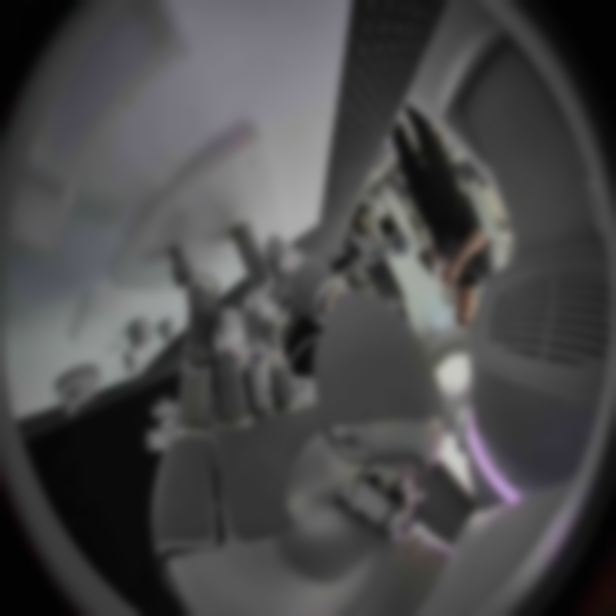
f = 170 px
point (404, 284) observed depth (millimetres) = 3335
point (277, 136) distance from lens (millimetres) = 76
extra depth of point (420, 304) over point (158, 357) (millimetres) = 3082
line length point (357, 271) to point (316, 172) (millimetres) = 1145
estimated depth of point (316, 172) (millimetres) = 126
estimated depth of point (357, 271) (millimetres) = 1199
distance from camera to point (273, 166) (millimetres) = 94
